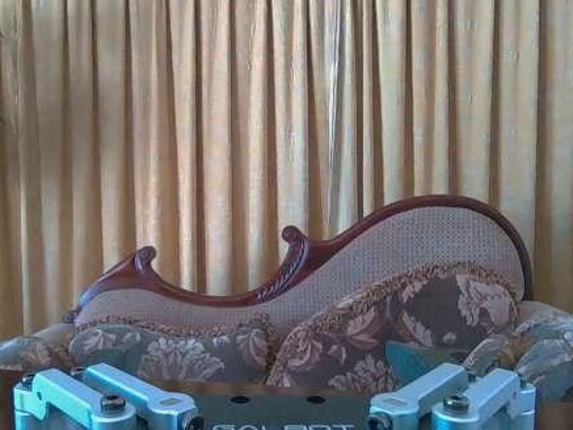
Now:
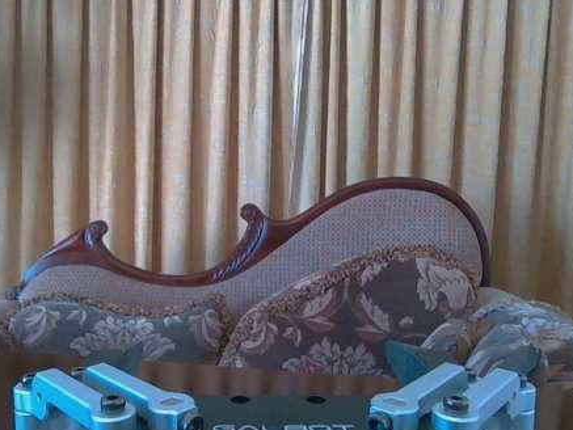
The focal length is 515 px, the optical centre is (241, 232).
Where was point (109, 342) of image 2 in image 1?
[162, 363]
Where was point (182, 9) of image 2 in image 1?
[219, 41]
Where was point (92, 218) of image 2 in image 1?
[139, 243]
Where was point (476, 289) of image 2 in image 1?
[518, 303]
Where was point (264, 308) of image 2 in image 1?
[308, 327]
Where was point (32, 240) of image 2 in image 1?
[84, 266]
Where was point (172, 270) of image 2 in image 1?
[217, 291]
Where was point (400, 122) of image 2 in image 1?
[435, 139]
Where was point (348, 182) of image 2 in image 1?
[385, 202]
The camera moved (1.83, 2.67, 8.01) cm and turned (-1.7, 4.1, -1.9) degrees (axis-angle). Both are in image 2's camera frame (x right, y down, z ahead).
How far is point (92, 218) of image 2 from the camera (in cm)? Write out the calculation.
In image 1: (139, 243)
Lens distortion: small
Without the rotation = (139, 243) rotated by (1.7, -4.1, 1.9) degrees = (100, 224)
Shift in x = 100 - 92 = 8 px, too small to triangulate
Depth ~ 243.3 cm
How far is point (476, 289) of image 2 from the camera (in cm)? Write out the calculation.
In image 1: (518, 303)
Lens distortion: small
Without the rotation = (518, 303) rotated by (1.7, -4.1, 1.9) degrees = (469, 294)
Shift in x = 469 - 476 = -7 px, too small to triangulate
Depth ~ 152.3 cm
